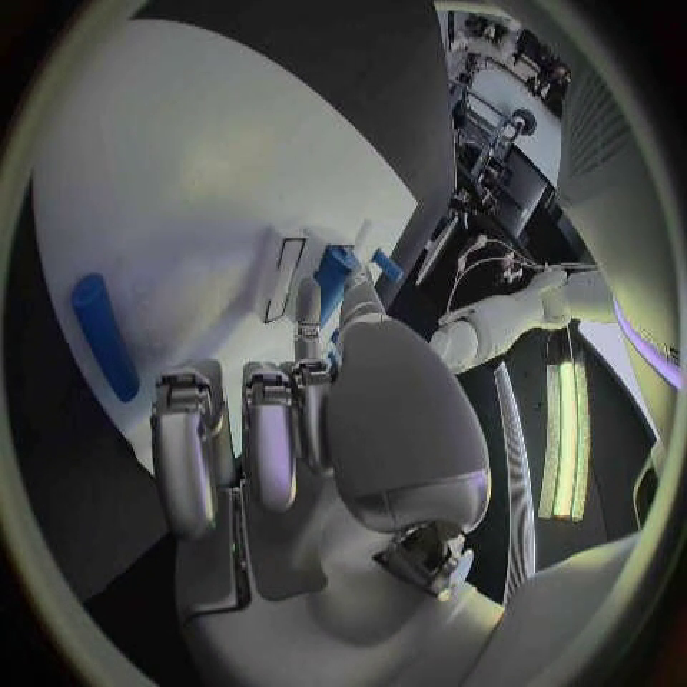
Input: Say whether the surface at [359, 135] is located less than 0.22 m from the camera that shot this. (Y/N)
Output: Y
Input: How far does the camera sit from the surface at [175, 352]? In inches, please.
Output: 3.6
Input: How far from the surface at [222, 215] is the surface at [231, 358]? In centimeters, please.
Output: 9.5
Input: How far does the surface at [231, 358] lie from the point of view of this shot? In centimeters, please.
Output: 14.2
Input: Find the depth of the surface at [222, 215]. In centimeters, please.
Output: 7.4
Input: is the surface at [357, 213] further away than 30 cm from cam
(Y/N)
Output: N
